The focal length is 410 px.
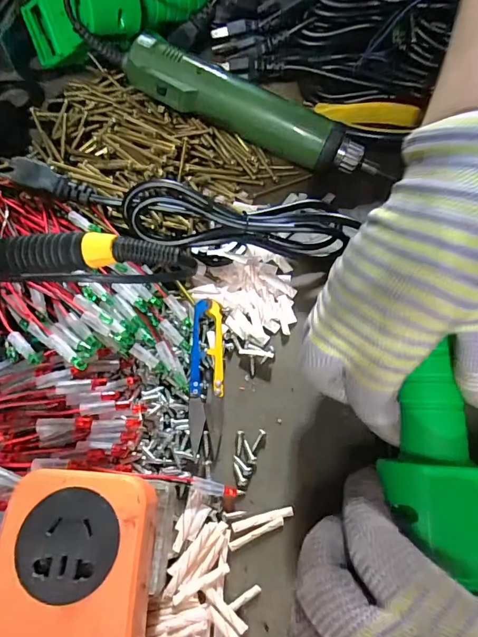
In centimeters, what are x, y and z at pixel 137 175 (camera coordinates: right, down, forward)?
(-7.5, -10.6, 30.5)

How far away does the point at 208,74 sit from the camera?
32.5 centimetres

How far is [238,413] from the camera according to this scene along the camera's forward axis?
0.863 feet

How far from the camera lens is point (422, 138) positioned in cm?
17.7

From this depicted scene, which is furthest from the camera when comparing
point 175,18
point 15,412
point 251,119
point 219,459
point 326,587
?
point 175,18

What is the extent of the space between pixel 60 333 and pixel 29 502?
0.304ft

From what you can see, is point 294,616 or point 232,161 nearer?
point 294,616

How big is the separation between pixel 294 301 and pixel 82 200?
0.539 ft

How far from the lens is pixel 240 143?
0.349 m

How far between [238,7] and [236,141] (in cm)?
14.4

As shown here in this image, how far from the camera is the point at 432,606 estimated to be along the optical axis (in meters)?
0.146

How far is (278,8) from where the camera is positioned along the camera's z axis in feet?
1.220

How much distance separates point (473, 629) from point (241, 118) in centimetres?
34.0

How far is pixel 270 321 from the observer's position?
28.7cm

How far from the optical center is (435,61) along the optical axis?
0.400 meters

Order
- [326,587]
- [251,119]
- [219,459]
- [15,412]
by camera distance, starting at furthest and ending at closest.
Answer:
1. [251,119]
2. [219,459]
3. [15,412]
4. [326,587]

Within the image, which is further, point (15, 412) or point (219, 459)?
point (219, 459)

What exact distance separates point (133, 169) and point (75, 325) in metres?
0.131

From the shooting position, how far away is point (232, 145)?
0.348m

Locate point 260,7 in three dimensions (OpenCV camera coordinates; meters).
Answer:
(0.019, -0.283, 0.375)

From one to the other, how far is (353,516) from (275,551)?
74 millimetres

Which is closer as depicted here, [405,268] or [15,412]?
[405,268]

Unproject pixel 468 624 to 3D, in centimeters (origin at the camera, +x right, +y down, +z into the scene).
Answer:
(8.0, 10.6, 14.3)
